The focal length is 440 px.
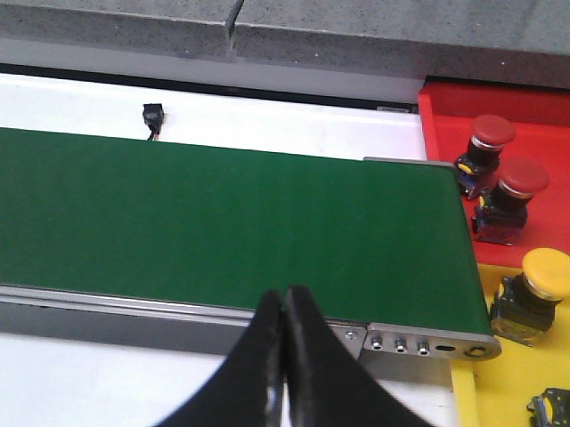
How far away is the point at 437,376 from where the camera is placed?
1.037 feet

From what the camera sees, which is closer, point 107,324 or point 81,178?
point 107,324

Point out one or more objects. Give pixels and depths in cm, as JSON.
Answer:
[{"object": "yellow tray", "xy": [499, 390], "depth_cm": 31.1}, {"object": "yellow button", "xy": [544, 272], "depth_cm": 28.9}, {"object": "red tray", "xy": [443, 100], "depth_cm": 51.0}]

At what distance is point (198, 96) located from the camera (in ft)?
1.769

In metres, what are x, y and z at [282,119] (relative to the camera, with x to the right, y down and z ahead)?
(0.000, -0.098, 0.515)

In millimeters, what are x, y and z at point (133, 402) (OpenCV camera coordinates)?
(-102, 136, 302)

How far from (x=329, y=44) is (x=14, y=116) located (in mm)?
363

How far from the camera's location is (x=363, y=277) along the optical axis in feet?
0.958

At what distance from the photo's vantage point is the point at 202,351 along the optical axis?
322 millimetres

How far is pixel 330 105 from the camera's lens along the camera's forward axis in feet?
1.783

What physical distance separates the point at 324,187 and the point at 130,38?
30.3 cm

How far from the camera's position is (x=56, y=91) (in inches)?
21.17

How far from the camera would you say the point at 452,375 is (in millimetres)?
292

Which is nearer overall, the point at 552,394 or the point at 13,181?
the point at 552,394

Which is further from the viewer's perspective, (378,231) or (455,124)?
(455,124)

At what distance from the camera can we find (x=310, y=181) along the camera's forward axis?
0.349 meters

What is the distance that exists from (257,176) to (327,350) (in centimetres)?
27.6

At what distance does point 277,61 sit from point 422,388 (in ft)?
1.176
